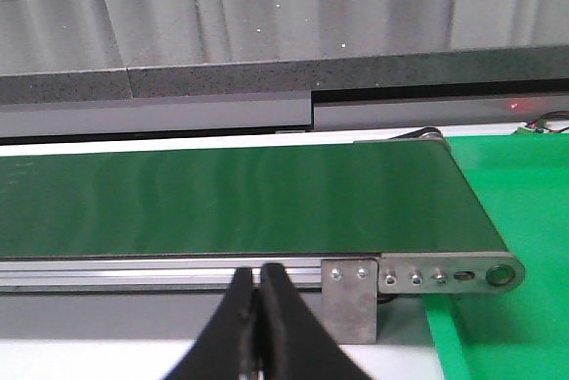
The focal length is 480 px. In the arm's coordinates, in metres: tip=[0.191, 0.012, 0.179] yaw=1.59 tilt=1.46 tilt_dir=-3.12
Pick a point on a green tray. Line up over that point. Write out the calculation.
Green tray: at (504, 344)
Spot straight below the gripper: below the image
Error right in the image ≈ 0.143 m
Error up in the image ≈ 0.133 m
Image right, in the arm's axes = (cos(yaw), sin(yaw)) = (cos(1.59), sin(1.59)) = (-0.019, 1.000)
Image up, in the arm's axes = (-sin(yaw), cos(yaw)) = (-1.000, -0.019)
Move = error right × image right + error up × image up = 0.143 × (-0.019, 1.000) + 0.133 × (-1.000, -0.019) = (-0.136, 0.140) m
Goal = tip + move = (0.191, 0.012) + (-0.136, 0.140) = (0.055, 0.152) m
Length of the move = √((-0.136)² + 0.140²) = 0.195 m
Lined up before moving (within 0.02 m)? 0.195 ≥ 0.02, so no
